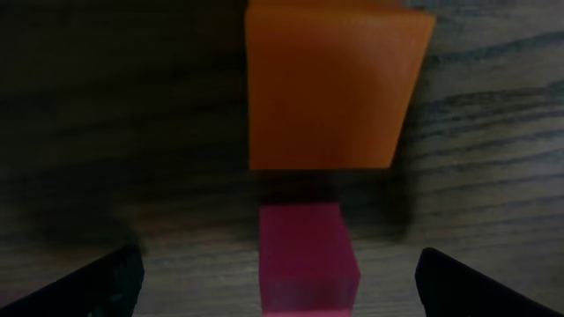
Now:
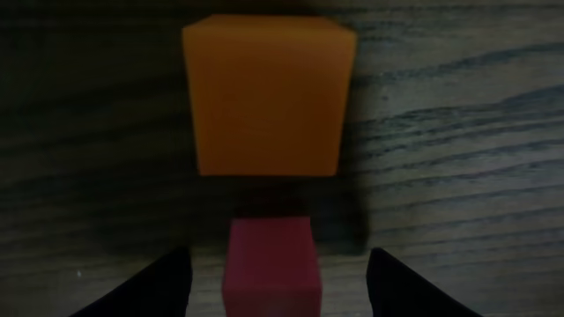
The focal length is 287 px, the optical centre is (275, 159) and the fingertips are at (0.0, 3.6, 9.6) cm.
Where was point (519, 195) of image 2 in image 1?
[548, 181]
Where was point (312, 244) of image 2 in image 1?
[346, 231]
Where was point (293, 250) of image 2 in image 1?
[327, 239]
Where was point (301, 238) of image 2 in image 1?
[334, 225]
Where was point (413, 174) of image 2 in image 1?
[446, 161]
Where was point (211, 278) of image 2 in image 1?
[235, 264]
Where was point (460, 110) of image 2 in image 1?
[503, 95]
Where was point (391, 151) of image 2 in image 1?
[427, 138]
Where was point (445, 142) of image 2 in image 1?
[483, 128]
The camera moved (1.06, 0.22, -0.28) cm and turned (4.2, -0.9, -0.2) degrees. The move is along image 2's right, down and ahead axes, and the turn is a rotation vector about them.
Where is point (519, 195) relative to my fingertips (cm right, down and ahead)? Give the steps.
Match in image 1: (548, 181)
Lens distortion: small
Corrected for the turn = (548, 181) rotated by (-4.2, 0.9, 0.2) degrees = (559, 204)
Parallax in x = 559 - 519 = 40 px
Pixels from centre = 559 - 275 = 284 px
Depth = (focal length * move right - pixels from centre * move ahead) / parallax = (287 * 1.06 - 284 * (-0.28)) / 40 = (304.22 - (-79.52)) / 40 = 383.74 / 40 = 9.6 cm
Right of the camera = (x - centre x) * depth / focal length = (519 - 275) * 9.6 / 287 = 8.2 cm
Down from the camera = (y - centre y) * depth / focal length = (195 - 159) * 9.6 / 287 = 1.2 cm
Offset = (right, down, depth) - fingertips = (8.2, 1.2, 9.6) - (0.0, 3.6, 9.6) = (8.2, -2.4, 0.0) cm
Between the fingers? no
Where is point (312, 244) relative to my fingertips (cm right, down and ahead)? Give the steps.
Match in image 1: (346, 231)
Lens distortion: small
Corrected for the turn = (346, 231) rotated by (-4.2, 0.9, 0.2) degrees = (352, 254)
Parallax in x = 352 - 312 = 40 px
Pixels from centre = 352 - 275 = 77 px
Depth = (focal length * move right - pixels from centre * move ahead) / parallax = (287 * 1.06 - 77 * (-0.28)) / 40 = (304.22 - (-21.56)) / 40 = 325.78 / 40 = 8.1 cm
Right of the camera = (x - centre x) * depth / focal length = (312 - 275) * 8.1 / 287 = 1.0 cm
Down from the camera = (y - centre y) * depth / focal length = (244 - 159) * 8.1 / 287 = 2.4 cm
Offset = (right, down, depth) - fingertips = (1.0, 2.4, 8.1) - (0.0, 3.6, 9.6) = (1.0, -1.2, -1.5) cm
Between the fingers? maybe
